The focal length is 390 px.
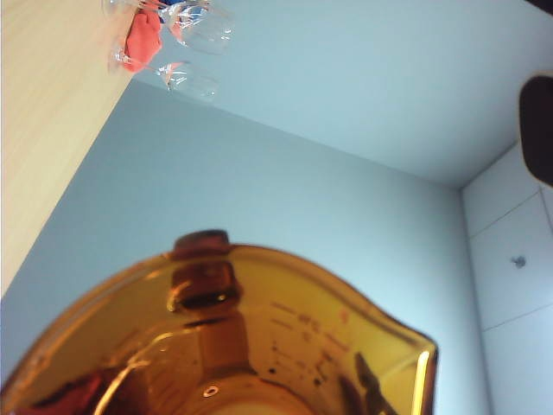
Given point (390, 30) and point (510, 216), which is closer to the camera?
point (390, 30)

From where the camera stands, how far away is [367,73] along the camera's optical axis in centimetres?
224.3

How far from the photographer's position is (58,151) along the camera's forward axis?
2.130 feet

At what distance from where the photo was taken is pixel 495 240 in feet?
8.04

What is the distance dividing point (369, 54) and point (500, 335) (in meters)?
1.71

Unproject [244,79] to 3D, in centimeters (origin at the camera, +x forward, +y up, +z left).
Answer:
(238.3, 76.4, 22.6)

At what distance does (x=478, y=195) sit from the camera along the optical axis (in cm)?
272.1

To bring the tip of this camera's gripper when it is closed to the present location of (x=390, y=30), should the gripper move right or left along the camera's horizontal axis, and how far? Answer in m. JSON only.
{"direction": "right", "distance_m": 0.570}

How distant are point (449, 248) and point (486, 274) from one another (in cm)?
25.5

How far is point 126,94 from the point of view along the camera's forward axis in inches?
94.40

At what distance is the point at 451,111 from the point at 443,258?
35.71 inches

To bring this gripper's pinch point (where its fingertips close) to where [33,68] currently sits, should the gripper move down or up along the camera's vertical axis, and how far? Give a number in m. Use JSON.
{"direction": "up", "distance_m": 0.212}

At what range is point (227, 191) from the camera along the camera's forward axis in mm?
2232

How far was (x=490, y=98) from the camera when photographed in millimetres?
2280

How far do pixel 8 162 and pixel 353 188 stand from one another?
7.256ft

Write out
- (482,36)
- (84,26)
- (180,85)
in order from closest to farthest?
(84,26)
(180,85)
(482,36)

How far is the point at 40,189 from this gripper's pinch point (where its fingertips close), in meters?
0.65

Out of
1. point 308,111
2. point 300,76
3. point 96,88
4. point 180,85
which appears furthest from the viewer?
point 308,111

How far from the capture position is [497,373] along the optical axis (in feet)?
7.04

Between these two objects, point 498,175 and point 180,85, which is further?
point 498,175

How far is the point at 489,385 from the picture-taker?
213.3cm

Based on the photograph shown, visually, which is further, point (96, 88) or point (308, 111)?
point (308, 111)

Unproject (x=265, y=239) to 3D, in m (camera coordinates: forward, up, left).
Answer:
(2.139, -0.179, 0.086)

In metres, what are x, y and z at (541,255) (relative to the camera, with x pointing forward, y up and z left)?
(2.121, -0.265, -1.397)

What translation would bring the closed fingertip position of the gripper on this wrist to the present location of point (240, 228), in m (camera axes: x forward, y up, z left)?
(2.026, -0.084, 0.212)

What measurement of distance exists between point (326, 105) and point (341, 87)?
0.526 feet

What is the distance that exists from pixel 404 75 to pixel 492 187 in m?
1.01
